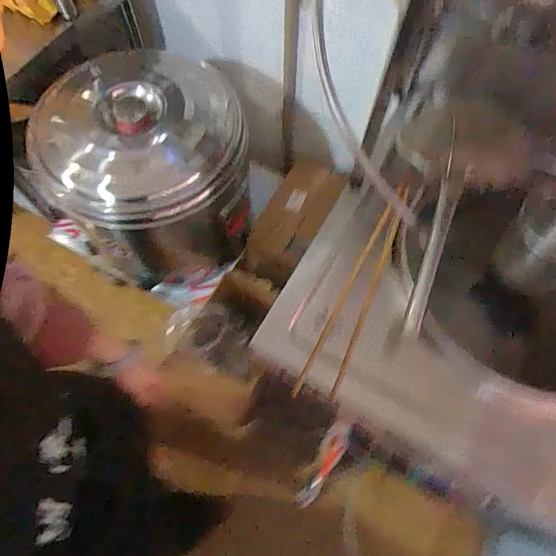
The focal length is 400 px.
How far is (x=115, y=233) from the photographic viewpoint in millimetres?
800

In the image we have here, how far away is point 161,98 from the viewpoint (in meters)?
0.791

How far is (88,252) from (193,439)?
61.9cm

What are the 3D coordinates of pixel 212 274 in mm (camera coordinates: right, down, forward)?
(-164, -9, 999)

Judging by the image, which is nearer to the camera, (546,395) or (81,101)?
(546,395)

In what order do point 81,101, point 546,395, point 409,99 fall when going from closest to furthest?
point 546,395, point 409,99, point 81,101

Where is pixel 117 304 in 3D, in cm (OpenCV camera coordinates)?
(-55.9, 9.2, 139.8)

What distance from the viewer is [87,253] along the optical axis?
1.047 metres

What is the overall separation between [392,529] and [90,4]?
1.640 m

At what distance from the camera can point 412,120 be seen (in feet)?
2.543

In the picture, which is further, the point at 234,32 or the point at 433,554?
the point at 433,554

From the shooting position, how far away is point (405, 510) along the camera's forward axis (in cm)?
125.0

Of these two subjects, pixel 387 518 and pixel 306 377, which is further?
pixel 387 518

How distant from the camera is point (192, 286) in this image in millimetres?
1002

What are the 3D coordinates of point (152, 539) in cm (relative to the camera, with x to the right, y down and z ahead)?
(-37.0, 76.8, 118.3)

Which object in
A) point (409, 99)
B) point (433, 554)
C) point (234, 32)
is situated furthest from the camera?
point (433, 554)

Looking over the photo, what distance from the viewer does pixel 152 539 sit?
118.3 centimetres

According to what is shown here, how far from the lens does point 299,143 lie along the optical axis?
3.781ft

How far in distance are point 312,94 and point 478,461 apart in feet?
2.952

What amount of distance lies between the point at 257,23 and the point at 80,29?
0.398m

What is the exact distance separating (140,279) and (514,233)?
821 mm

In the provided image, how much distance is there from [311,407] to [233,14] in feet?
3.547

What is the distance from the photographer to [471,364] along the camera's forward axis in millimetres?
565
